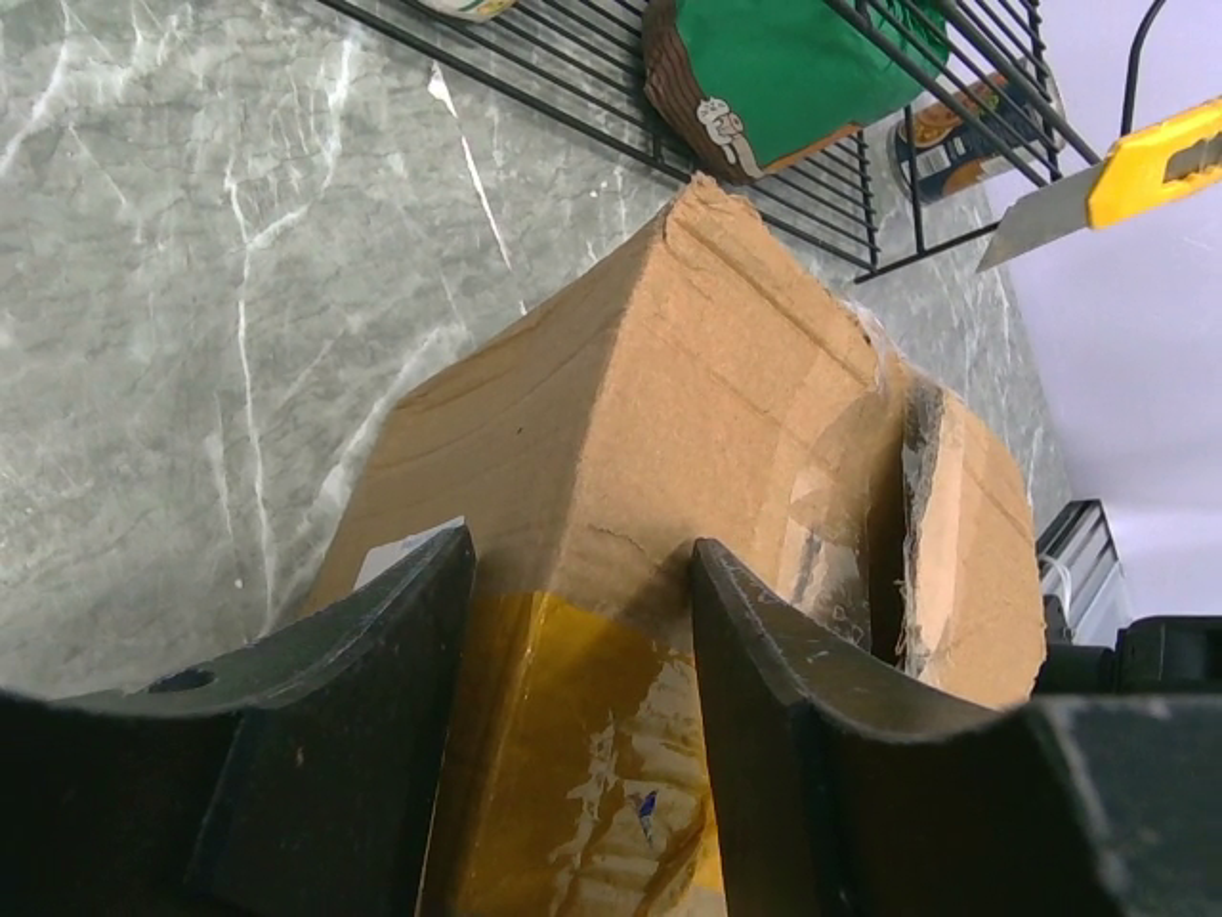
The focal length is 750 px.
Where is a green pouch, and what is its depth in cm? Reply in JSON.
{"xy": [760, 81], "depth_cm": 36.6}
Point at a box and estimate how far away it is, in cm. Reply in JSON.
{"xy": [694, 392], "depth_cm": 15.1}
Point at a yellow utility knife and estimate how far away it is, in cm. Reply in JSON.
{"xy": [1169, 161], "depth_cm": 18.2}
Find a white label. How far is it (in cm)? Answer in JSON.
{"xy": [375, 554], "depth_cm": 20.9}
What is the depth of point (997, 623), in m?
0.206
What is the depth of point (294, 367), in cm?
27.6
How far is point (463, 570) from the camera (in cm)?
13.9
